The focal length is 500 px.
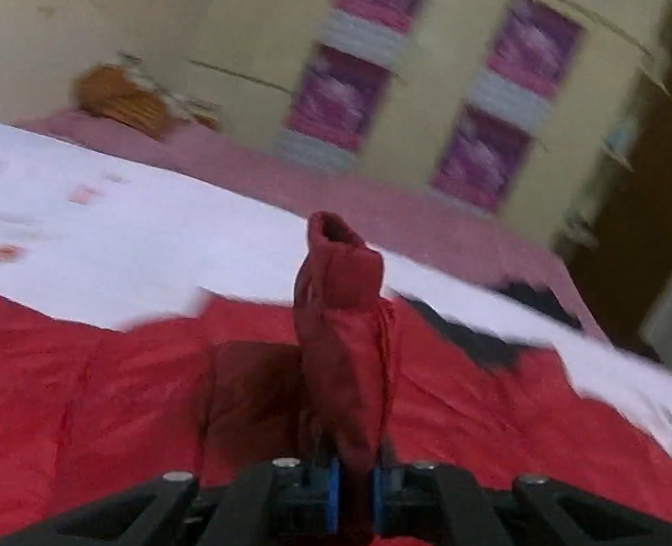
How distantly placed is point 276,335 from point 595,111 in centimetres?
241.5

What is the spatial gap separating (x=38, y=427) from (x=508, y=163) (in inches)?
95.49

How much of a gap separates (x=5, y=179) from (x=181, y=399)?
326 millimetres

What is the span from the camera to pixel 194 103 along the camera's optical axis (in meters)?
2.29

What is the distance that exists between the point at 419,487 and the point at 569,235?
282.5cm

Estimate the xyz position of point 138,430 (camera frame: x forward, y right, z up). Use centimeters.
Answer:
(19.8, -8.6, -6.7)

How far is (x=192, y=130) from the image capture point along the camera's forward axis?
1.76 metres

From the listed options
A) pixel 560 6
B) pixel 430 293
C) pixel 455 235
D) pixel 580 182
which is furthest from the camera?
pixel 580 182

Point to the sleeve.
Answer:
[345, 352]

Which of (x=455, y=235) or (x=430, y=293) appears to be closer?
(x=430, y=293)

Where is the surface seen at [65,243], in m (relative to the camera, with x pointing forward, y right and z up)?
(0.340, -0.203, 0.026)

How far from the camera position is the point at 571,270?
2.94 m

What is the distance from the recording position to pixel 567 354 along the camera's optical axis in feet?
1.61

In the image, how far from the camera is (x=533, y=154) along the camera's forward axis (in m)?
2.29

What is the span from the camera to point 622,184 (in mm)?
2690

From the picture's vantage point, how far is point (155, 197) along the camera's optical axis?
1.481ft

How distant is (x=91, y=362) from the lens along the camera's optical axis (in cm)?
23.2

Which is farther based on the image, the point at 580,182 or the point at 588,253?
the point at 588,253
